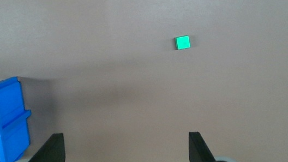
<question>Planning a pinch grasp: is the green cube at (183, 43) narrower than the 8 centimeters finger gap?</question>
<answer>Yes.</answer>
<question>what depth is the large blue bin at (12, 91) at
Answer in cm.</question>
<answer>Estimated at 63.5 centimeters.</answer>
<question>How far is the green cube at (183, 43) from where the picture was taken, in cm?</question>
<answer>Roughly 61.6 centimeters.</answer>
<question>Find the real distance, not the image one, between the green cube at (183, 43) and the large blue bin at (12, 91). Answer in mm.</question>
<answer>Around 533 millimeters, point to point.</answer>
